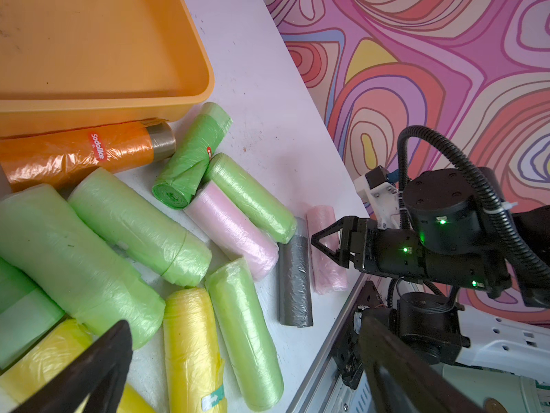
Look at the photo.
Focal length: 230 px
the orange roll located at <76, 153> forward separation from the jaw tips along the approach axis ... 13.4 cm
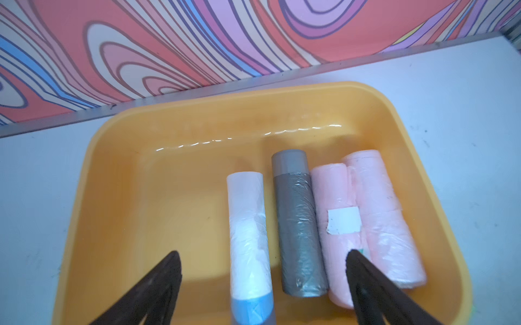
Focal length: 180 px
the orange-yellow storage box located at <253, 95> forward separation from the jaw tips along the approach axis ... 16.6 cm
